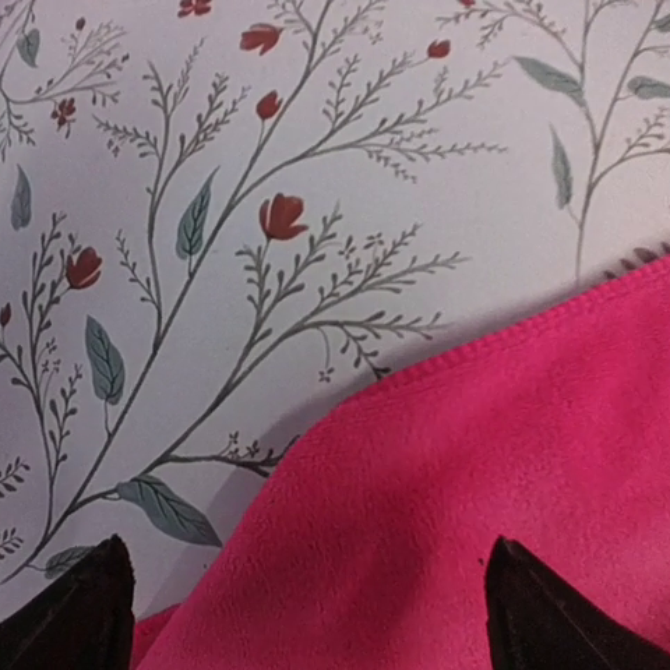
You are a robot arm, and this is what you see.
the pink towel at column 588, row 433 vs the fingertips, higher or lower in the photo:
higher
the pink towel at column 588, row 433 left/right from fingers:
right: 8 cm
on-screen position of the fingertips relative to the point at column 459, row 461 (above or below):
below
